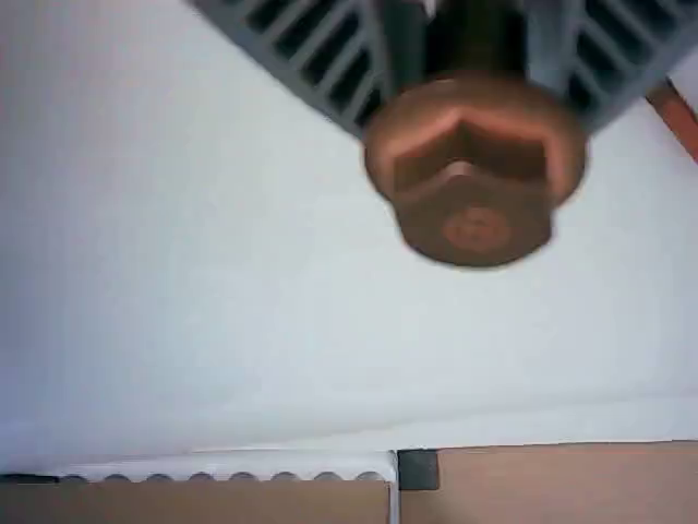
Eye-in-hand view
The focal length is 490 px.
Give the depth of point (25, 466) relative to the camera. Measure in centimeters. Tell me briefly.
It's roughly 30.2 centimetres from the lens.
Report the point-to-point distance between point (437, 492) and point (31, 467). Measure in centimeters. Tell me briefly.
Approximately 24.9 centimetres.
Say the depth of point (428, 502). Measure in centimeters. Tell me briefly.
About 30.3 centimetres.
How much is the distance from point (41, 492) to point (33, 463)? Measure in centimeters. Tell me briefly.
Around 1.9 centimetres.
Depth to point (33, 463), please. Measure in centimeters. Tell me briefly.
Looks like 30.3 centimetres.
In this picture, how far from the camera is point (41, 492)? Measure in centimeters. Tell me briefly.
Maybe 29.7 centimetres.
